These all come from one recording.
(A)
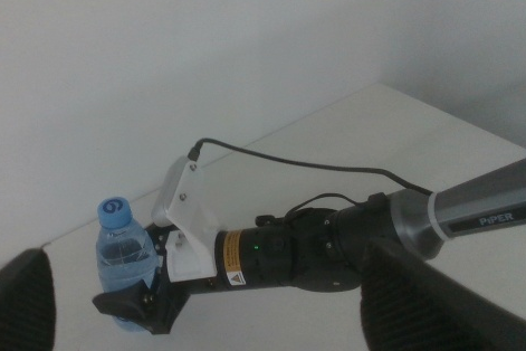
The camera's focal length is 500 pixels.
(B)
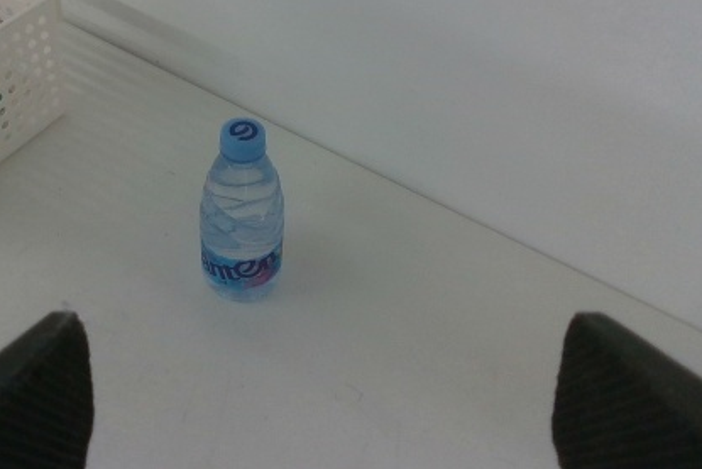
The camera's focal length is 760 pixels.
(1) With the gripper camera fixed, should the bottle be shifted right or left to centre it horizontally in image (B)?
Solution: Right.
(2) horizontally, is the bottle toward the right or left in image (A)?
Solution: Left.
